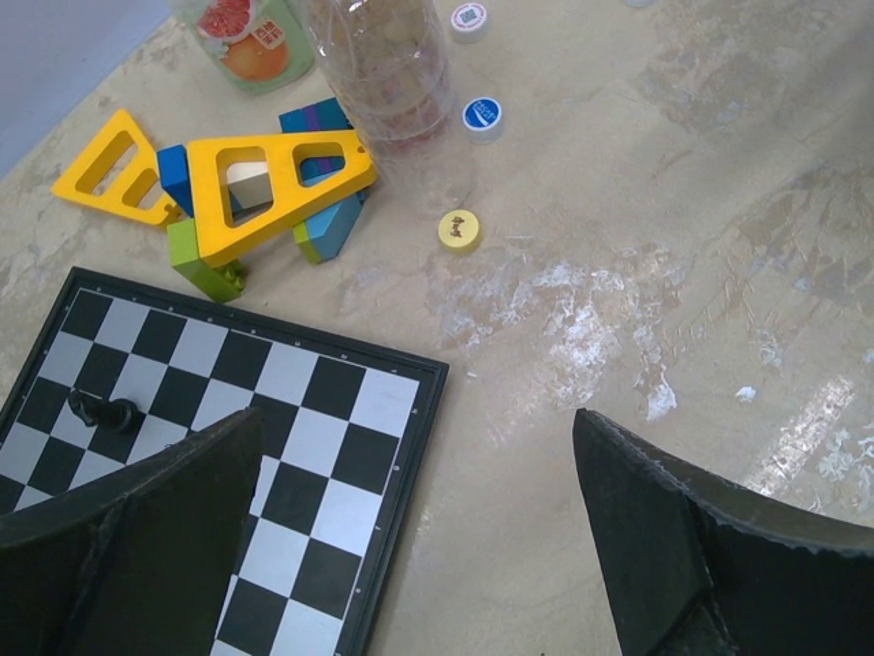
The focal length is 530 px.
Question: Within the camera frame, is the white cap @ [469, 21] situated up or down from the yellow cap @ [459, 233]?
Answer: up

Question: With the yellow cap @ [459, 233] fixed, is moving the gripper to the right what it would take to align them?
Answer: yes

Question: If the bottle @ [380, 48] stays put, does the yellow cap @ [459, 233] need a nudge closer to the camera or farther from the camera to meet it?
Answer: closer

